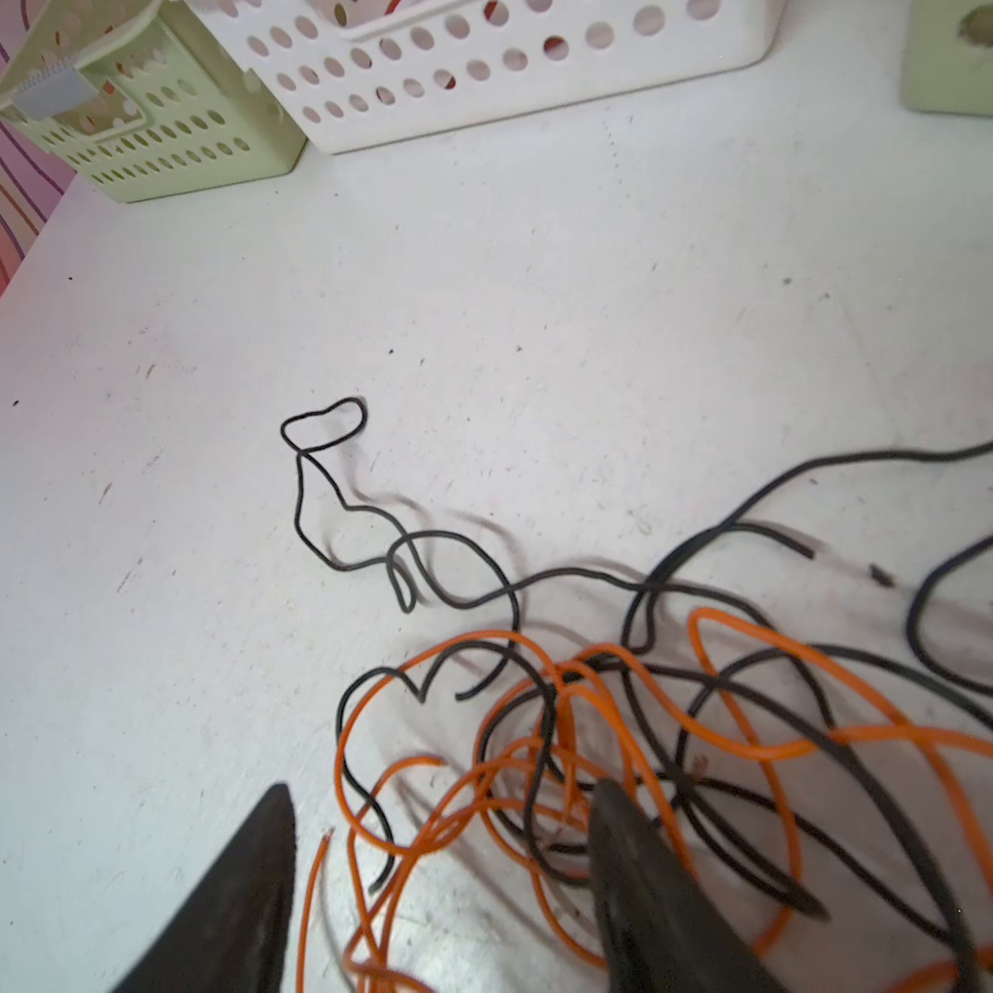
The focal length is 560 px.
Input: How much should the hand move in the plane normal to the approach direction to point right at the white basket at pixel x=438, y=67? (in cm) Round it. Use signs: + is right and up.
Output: (1, 13)
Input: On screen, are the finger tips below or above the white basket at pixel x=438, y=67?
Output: below
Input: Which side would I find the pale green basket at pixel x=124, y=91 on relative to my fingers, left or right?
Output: left
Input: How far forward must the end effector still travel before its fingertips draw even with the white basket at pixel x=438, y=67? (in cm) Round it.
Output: 18
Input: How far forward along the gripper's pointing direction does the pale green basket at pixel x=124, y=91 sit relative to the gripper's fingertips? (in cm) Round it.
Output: 26
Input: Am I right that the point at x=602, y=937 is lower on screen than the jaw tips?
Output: yes
